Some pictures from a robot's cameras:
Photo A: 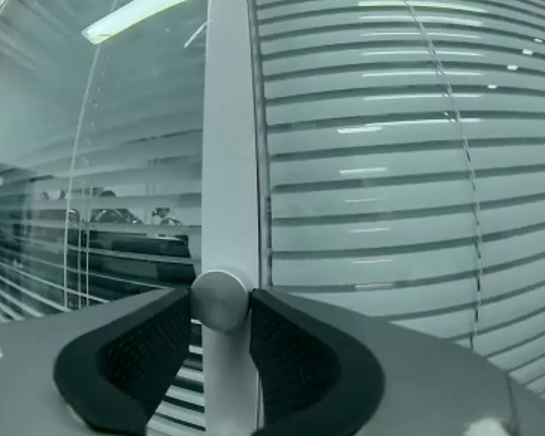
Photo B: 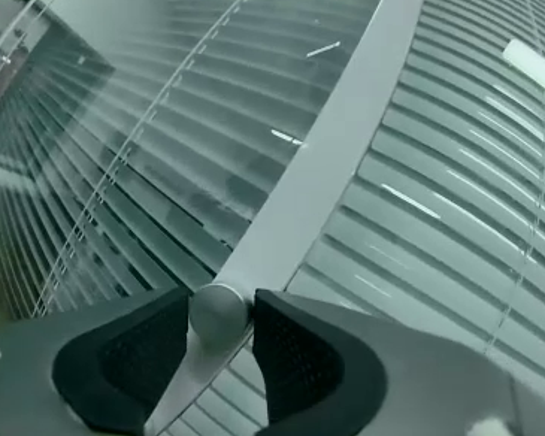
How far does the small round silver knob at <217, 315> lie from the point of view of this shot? About 10.6 centimeters
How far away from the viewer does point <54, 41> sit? About 27.6 centimeters
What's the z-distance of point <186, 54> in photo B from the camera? About 18.6 centimeters
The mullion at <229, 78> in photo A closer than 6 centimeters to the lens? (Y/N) N
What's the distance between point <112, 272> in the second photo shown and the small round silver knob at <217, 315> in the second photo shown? About 12.4 centimeters
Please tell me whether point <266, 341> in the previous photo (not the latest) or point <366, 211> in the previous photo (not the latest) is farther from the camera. Point <366, 211> in the previous photo (not the latest)
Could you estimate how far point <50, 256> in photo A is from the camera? About 17.2 centimeters
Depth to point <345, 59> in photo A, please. About 15.6 centimeters
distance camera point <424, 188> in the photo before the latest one About 14.5 centimeters
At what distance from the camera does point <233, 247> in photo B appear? About 15.1 centimeters
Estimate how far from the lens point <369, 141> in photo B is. About 11.6 centimeters
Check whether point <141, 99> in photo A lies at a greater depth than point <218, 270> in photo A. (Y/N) Y
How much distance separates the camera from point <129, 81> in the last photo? About 19.6 centimeters
